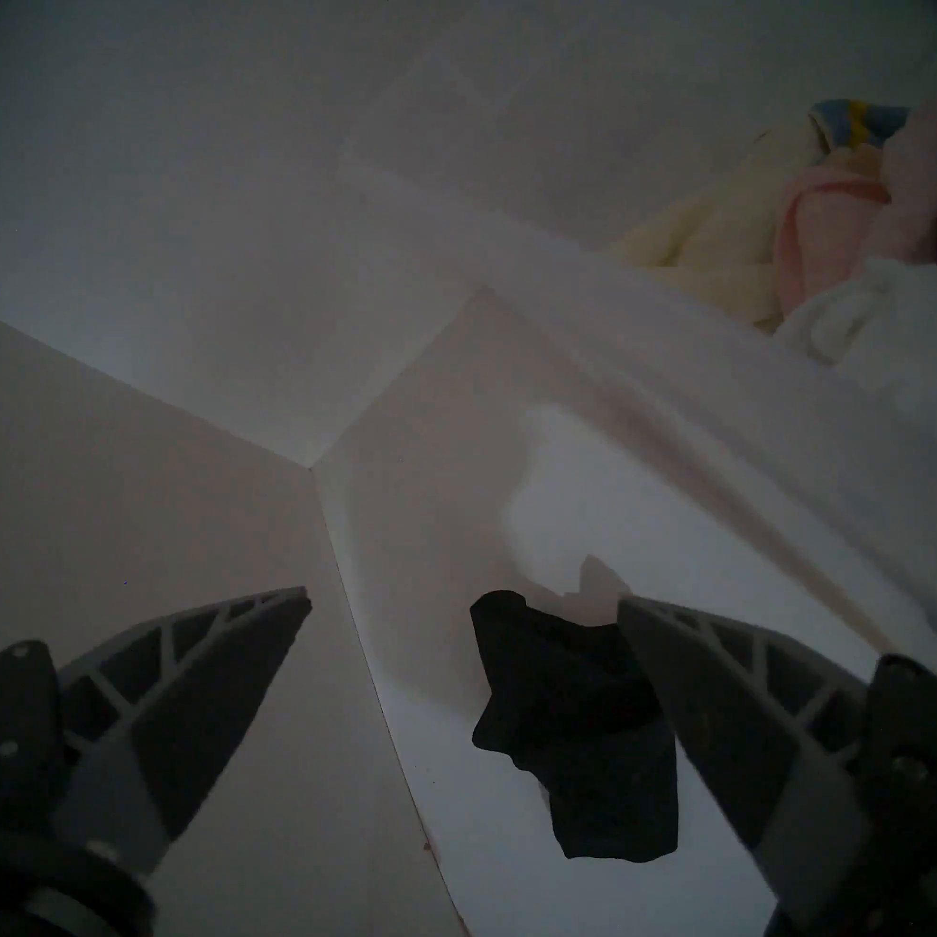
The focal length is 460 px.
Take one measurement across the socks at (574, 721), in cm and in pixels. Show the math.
Physical span ≈ 13.1 cm
Opposite edges: (573, 622), (576, 858)
Span in the image = sqrt((576 - 573)^2 + (858 - 622)^2) = 236 px
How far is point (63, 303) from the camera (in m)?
0.30
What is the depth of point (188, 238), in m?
0.32
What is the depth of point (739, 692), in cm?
6.6
